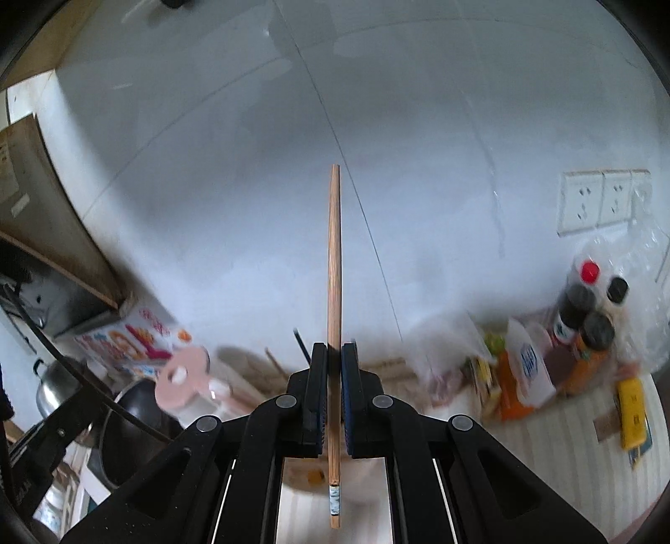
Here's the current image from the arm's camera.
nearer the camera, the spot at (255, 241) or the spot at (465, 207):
The spot at (465, 207).
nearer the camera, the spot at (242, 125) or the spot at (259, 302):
The spot at (242, 125).
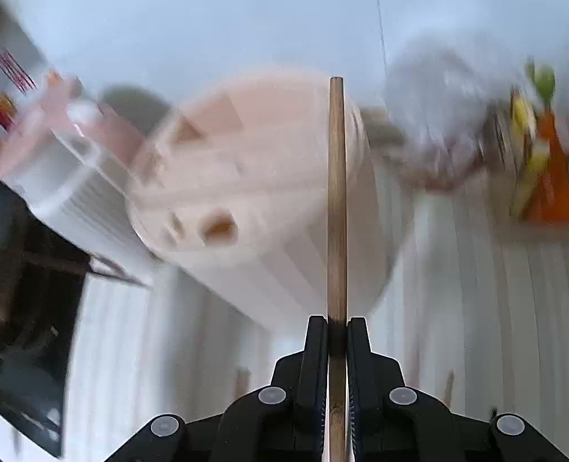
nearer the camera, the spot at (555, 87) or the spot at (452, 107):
The spot at (555, 87).
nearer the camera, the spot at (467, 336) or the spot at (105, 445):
The spot at (467, 336).
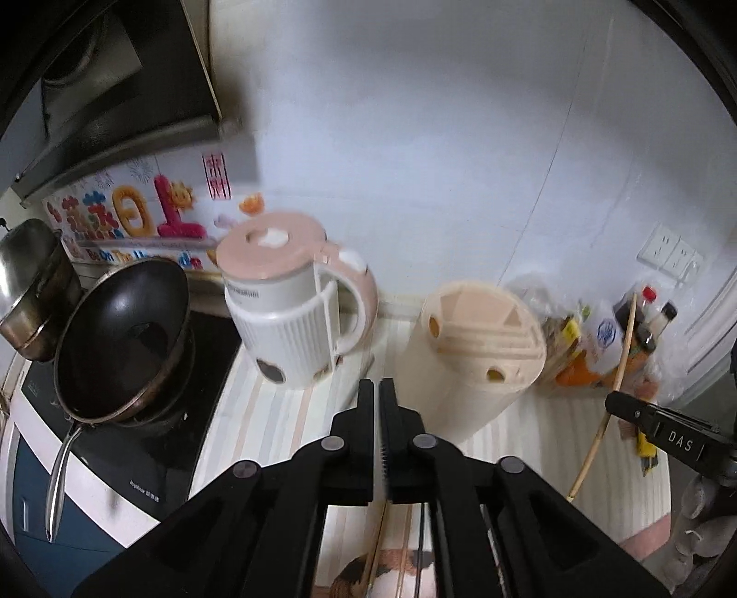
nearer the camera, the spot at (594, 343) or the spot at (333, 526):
The spot at (333, 526).
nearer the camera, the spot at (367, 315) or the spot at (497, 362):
The spot at (497, 362).
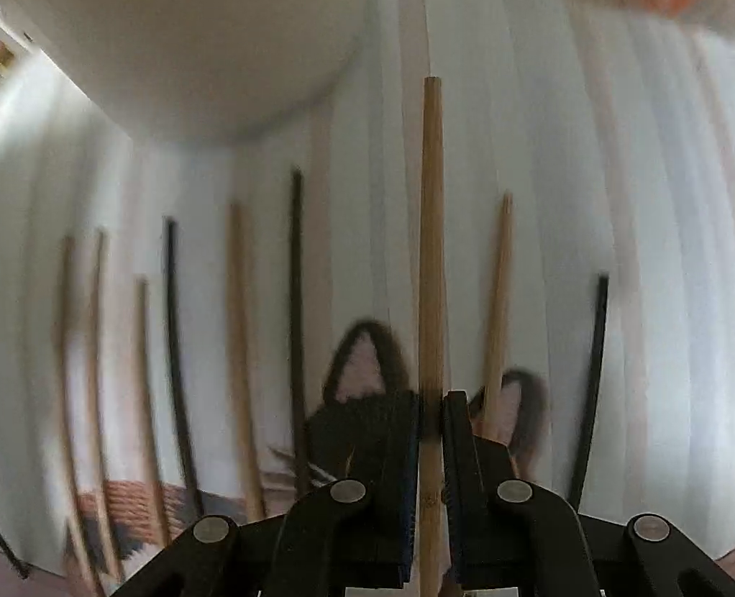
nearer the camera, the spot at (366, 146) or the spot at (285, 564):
The spot at (285, 564).
